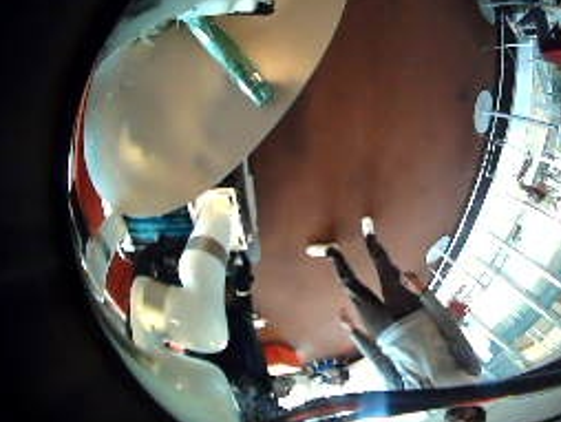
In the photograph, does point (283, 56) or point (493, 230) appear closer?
point (283, 56)

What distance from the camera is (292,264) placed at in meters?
1.566

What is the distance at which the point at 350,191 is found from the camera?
1.225 metres

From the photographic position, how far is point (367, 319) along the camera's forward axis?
856 millimetres

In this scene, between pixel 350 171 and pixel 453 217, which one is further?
pixel 453 217

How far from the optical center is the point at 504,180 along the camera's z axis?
81.4 centimetres

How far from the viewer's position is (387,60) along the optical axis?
698mm

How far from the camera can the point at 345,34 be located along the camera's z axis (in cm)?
65.6

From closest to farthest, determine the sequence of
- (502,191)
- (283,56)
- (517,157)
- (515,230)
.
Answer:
(283,56)
(517,157)
(502,191)
(515,230)

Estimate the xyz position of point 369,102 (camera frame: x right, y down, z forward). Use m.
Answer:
(0.547, -0.758, 0.877)

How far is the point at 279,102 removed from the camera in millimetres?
272

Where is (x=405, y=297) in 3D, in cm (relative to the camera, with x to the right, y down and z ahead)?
(68.4, 58.1, 77.2)

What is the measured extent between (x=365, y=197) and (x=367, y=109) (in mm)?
725

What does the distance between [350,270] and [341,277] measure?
0.086 metres

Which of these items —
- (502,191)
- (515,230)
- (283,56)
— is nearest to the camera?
(283,56)

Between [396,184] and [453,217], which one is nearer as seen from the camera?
[396,184]

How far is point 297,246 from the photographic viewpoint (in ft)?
4.807

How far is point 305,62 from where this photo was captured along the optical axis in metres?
0.230

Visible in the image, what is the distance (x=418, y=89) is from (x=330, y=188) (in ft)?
3.680

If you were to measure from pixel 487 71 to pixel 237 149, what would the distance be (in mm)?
2731

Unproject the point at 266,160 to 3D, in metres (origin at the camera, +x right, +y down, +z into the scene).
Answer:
(-0.105, -0.318, 1.101)

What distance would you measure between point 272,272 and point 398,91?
1.885m

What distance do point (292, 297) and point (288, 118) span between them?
1.730 metres
